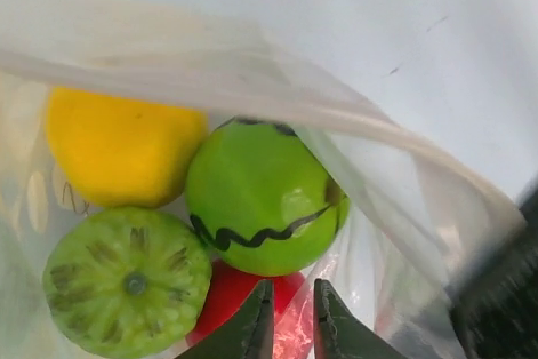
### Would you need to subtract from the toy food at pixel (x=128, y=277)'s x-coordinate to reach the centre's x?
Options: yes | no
no

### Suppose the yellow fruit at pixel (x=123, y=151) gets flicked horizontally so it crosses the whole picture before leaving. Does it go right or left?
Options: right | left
right

